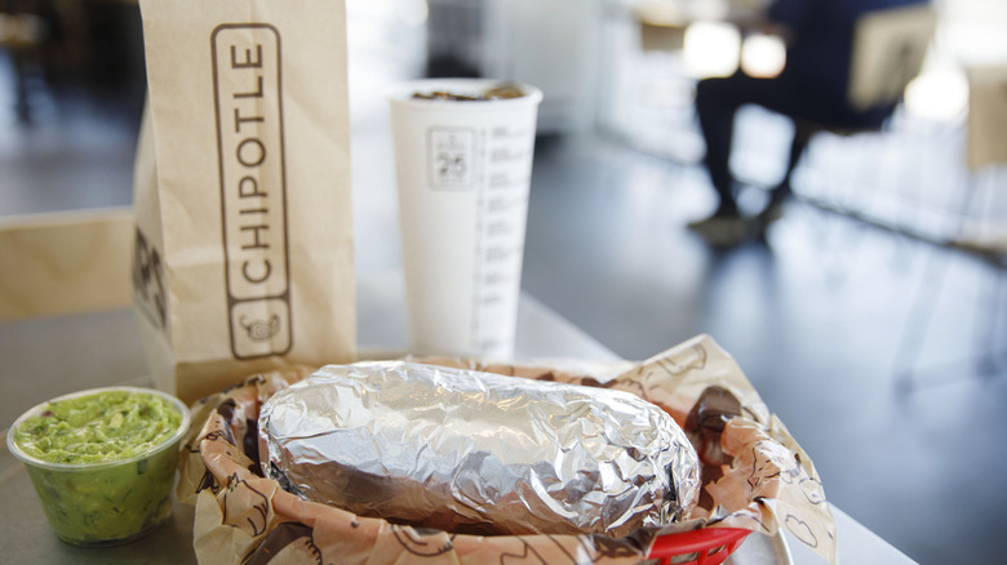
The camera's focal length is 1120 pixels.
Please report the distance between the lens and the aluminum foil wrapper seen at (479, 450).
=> About 17.8 in
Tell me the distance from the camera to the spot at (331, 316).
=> About 21.8 in
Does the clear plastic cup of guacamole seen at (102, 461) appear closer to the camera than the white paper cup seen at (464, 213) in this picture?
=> Yes
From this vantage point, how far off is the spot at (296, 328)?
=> About 21.6 in
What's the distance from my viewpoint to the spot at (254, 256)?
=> About 20.9 in
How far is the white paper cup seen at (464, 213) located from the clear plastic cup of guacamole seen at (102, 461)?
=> About 8.9 in
